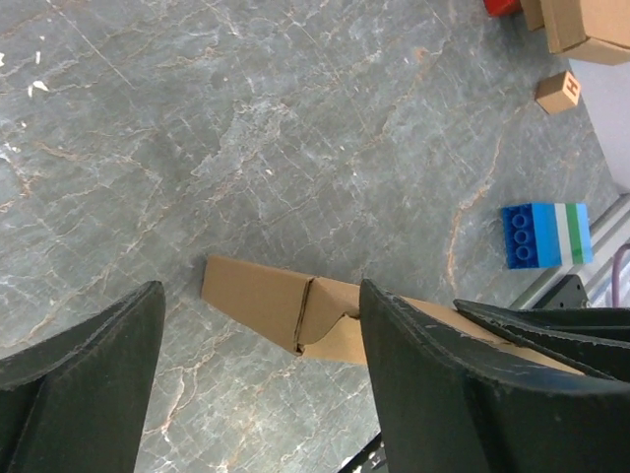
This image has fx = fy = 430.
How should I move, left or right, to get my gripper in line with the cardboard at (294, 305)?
Right.
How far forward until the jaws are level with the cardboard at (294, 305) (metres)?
0.009 m.
